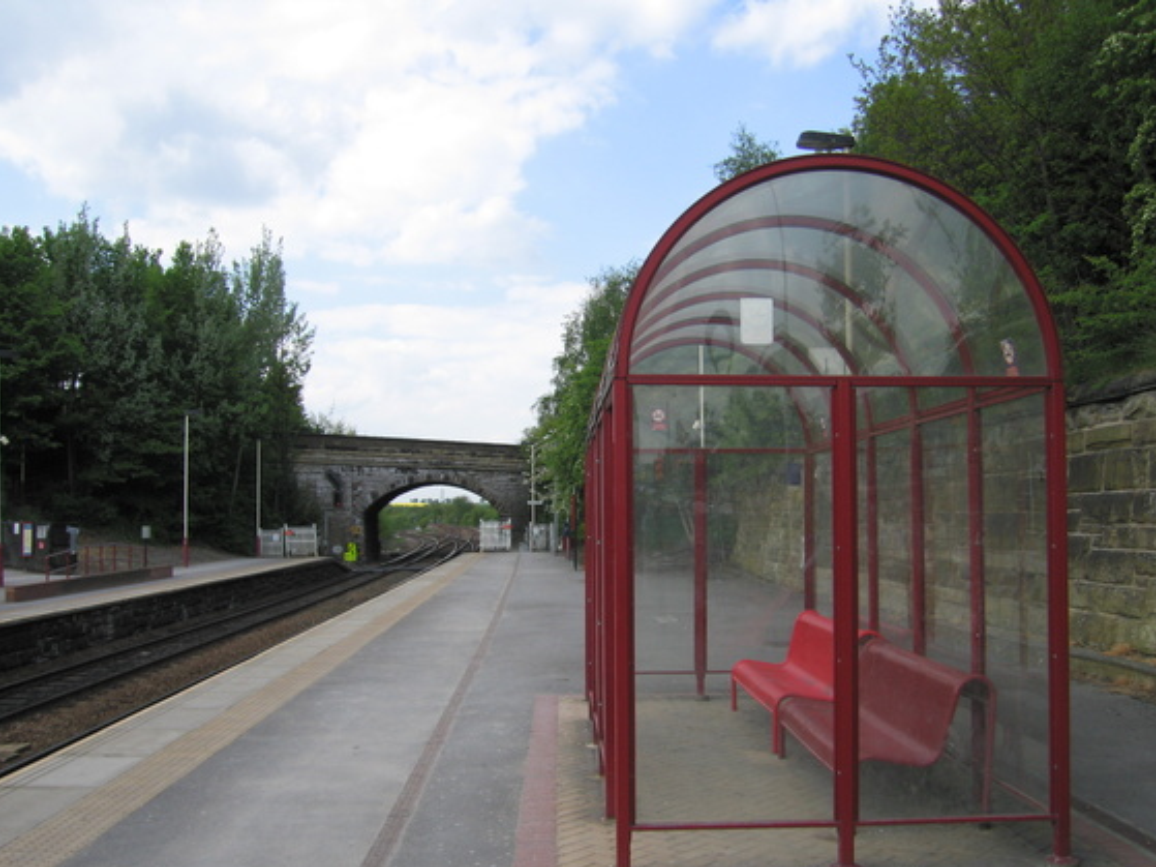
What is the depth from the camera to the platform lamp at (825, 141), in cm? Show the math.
Opposite edges: (796, 140), (856, 143)
Actual size parallel to the image plane: about 33.6 cm
Size in pixels = sqrt((856 - 796)^2 + (143 - 140)^2) = 60 px
Focal length: about 980 px
Distance from the camera = focal length * actual size / size in pixels = 980 * 33.6 / 60 = 548.8 cm
